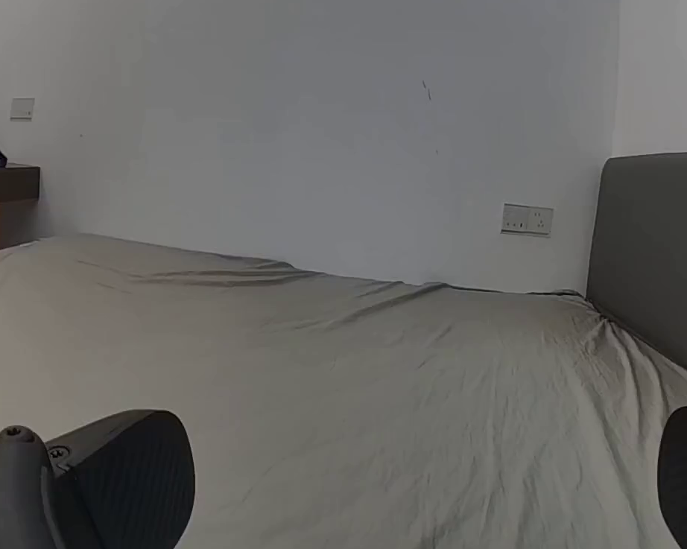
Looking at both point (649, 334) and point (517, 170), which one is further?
point (517, 170)

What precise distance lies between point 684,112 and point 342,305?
107.2 cm

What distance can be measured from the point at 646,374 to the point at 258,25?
156.3 cm

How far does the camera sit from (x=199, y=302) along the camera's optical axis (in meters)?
1.054

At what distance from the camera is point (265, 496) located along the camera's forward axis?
0.457 metres

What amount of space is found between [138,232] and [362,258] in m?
0.883

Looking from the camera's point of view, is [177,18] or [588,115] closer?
[588,115]

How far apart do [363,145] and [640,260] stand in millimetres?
932

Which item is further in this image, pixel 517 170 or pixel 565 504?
pixel 517 170

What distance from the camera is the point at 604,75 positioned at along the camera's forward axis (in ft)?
3.803

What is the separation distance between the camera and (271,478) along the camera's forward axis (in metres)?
0.490

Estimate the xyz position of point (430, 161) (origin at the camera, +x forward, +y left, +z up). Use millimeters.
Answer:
(1332, -281, 371)

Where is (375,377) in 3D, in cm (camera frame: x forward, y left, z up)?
(76.6, -5.5, -18.9)

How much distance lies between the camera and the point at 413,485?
19.21 inches

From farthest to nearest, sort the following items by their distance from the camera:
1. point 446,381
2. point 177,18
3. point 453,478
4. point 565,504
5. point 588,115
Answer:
point 177,18, point 588,115, point 446,381, point 453,478, point 565,504

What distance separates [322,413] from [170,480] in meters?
0.584

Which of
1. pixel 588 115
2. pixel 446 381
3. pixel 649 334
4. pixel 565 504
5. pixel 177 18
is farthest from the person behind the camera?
pixel 177 18

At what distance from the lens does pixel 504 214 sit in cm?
133.5

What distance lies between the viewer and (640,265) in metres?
0.942

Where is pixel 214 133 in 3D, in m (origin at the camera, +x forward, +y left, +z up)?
(1.420, 0.475, 0.479)

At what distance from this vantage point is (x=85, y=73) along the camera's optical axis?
4.746 ft

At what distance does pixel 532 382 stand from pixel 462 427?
22.4 cm

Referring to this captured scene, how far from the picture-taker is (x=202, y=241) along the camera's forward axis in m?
1.519
